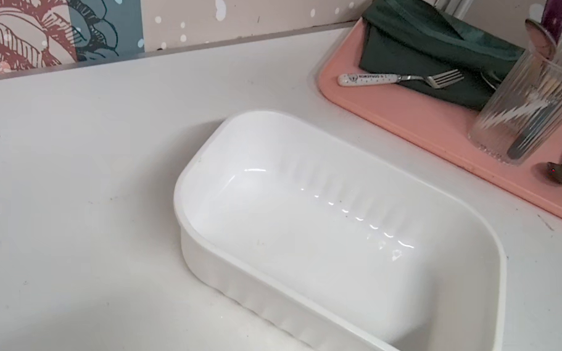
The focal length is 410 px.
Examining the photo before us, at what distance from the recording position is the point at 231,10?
0.59 metres

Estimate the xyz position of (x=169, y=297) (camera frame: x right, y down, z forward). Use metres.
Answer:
(-0.087, 0.089, 0.306)

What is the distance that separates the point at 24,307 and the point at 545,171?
573 millimetres

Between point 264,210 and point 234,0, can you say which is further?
point 234,0

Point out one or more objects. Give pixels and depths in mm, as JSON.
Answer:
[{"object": "pink tray", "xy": [437, 121], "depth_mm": 564}]

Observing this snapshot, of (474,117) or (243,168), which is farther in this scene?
(474,117)

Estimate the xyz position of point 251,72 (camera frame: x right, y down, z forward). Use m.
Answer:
(-0.042, -0.118, 0.535)

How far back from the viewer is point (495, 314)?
30.5 cm

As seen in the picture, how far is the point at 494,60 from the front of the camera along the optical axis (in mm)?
666

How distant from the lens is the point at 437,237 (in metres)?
0.40

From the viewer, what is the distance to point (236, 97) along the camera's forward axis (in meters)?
0.49

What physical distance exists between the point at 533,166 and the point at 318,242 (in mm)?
319

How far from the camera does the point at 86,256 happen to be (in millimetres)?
310

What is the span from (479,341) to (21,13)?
1.708ft

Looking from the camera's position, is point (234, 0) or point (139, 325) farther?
point (234, 0)

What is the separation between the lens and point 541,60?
470 millimetres

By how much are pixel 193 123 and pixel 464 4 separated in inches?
23.65

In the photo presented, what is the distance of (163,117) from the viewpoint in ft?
1.44
